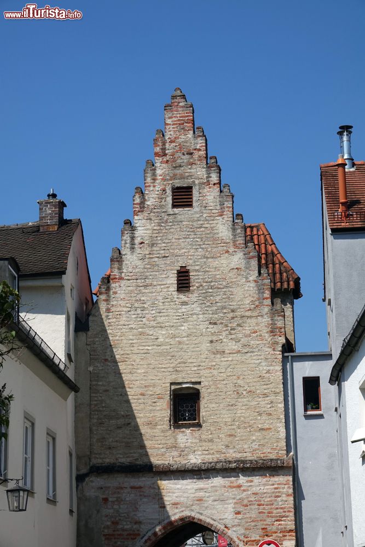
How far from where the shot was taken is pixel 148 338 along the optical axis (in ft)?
81.0

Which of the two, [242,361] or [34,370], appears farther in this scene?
[242,361]

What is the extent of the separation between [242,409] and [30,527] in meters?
7.69

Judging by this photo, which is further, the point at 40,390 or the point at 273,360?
the point at 273,360

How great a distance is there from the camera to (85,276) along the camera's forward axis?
27.7 metres

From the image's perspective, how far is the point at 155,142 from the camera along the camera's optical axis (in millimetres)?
26266

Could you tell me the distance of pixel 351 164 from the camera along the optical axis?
2609 cm

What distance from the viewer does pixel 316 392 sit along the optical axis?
24250 mm

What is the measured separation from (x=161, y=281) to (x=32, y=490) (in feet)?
27.9

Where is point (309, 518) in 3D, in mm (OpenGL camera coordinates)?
(3191, -6169, -23016)

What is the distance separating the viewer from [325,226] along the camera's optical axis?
26.1 m

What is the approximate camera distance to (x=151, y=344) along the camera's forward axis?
80.8ft

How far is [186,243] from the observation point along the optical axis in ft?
83.2

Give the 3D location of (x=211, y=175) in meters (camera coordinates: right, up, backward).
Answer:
(0.82, 2.77, -25.80)

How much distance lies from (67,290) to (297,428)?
6954mm

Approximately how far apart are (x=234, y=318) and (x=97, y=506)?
6061 mm

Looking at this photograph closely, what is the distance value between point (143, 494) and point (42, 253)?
267 inches

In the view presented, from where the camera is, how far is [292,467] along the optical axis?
76.3ft

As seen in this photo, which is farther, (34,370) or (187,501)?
(187,501)

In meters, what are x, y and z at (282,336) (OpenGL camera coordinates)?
(2.64, -1.68, -24.31)

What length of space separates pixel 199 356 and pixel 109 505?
450 centimetres
